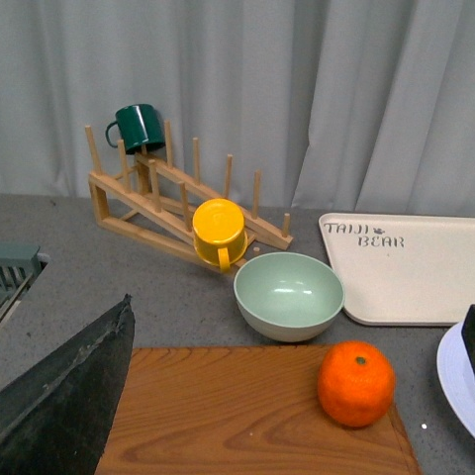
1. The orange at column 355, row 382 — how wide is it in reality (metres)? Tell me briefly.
Side to side, the width of the orange at column 355, row 382 is about 0.071 m.
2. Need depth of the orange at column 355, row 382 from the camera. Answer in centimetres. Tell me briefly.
The orange at column 355, row 382 sits 35.2 cm from the camera.
